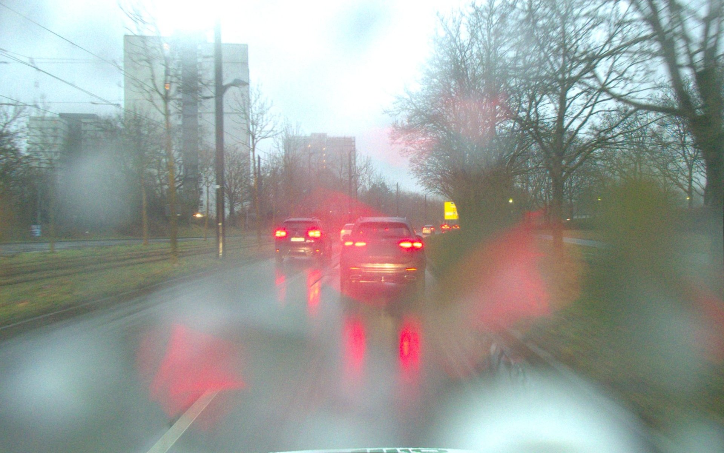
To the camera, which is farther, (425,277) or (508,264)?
(508,264)

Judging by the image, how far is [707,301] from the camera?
31.7 feet

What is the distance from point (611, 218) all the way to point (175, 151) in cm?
5250

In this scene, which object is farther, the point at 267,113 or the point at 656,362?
the point at 267,113

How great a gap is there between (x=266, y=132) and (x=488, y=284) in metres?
17.7

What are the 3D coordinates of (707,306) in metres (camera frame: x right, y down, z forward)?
(5.06, 1.18, 9.07)

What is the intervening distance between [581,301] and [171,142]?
1258 cm

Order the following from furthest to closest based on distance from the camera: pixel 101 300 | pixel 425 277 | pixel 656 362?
1. pixel 425 277
2. pixel 101 300
3. pixel 656 362

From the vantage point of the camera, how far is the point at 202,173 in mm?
49379

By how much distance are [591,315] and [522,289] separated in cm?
329

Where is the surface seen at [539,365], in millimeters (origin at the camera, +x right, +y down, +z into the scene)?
(1846, 1460, 6540)

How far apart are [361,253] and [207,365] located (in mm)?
5944

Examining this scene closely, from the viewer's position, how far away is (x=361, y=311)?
40.1 feet

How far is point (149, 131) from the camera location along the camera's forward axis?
126 ft

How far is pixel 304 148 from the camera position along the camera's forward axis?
3773 cm

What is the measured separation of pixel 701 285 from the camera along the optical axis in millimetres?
11922

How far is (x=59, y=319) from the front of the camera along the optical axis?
30.1 ft

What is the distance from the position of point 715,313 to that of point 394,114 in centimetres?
2423

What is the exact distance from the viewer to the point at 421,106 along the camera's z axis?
29367 mm

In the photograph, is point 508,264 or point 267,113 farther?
point 267,113

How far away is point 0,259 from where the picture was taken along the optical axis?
24.5 meters

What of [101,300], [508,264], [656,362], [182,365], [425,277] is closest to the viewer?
[656,362]

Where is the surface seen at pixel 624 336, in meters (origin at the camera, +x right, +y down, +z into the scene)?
(3.03, 1.27, 7.18)
